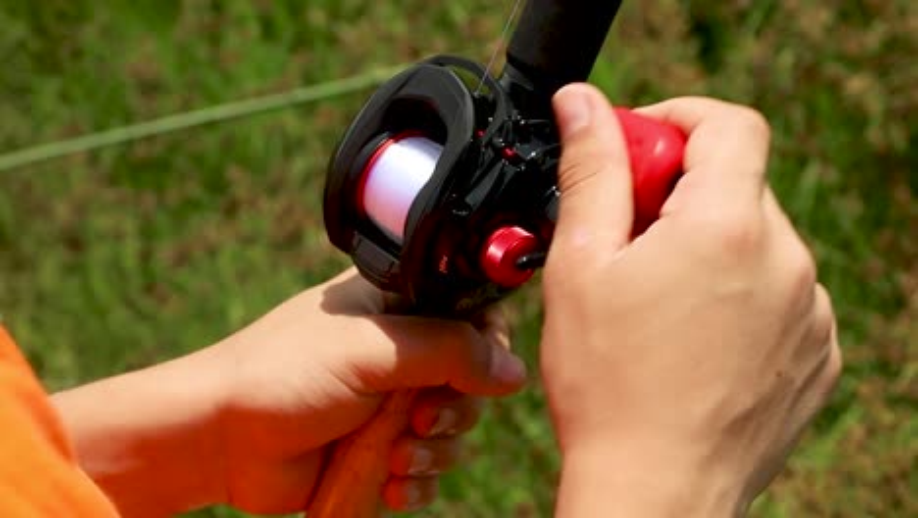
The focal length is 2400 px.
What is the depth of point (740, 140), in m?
0.739
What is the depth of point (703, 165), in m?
0.732
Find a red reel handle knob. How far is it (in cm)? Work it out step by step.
Location: (652, 163)
Edges: (650, 118), (652, 222)
Size in the image = √((652 − 650)² + (222 − 118)²) = 104 px
Actual size ≈ 3.2 cm
Distance from the camera = focal length × actual size / size in the image = 2400 × 3.2 / 104 = 73.8 cm
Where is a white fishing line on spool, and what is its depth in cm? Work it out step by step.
Location: (397, 181)
Edges: (377, 224), (418, 136)
Size in the image = √((418 − 377)² + (224 − 136)²) = 97 px
Actual size ≈ 3.2 cm
Distance from the camera = focal length × actual size / size in the image = 2400 × 3.2 / 97 = 79.2 cm
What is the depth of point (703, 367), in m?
0.721
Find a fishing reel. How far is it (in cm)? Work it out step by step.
Location: (465, 183)
Edges: (324, 210), (681, 148)
Size in the image = √((681 − 324)² + (210 − 148)²) = 362 px
Actual size ≈ 11.6 cm
Distance from the camera = focal length × actual size / size in the image = 2400 × 11.6 / 362 = 76.9 cm
